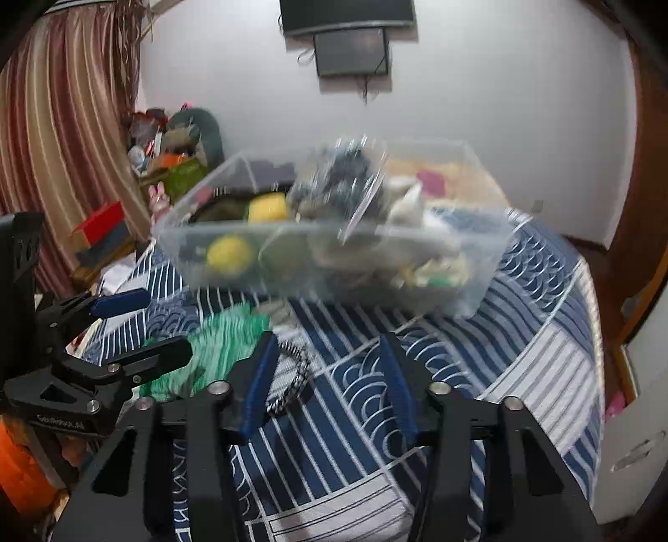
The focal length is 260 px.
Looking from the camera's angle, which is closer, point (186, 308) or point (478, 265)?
point (478, 265)

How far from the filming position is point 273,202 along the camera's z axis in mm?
173

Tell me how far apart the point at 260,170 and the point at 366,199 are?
221 millimetres

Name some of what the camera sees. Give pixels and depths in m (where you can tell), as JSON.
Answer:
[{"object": "black-and-white cord", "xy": [292, 380]}, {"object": "glove", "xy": [217, 346], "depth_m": 0.156}, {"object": "curtain", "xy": [58, 124]}]

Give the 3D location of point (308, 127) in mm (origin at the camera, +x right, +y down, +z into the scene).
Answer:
(-115, -920, 1400)

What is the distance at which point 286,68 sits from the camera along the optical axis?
1.157 meters

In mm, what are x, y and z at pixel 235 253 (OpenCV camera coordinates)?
(-64, -16, 172)

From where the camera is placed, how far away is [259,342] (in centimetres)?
10.8

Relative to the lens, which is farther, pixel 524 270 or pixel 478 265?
pixel 524 270

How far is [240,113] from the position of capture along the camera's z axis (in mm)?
1403

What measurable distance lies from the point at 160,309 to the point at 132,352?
0.138m

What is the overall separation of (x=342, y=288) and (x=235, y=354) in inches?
3.26

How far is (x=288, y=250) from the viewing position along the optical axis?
155 millimetres

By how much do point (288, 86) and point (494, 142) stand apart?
128.0 cm

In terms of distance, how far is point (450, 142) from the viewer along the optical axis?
20.7 cm

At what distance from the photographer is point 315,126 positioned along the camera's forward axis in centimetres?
138.5

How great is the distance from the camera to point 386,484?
0.334 ft

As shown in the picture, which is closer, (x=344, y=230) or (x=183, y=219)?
(x=344, y=230)
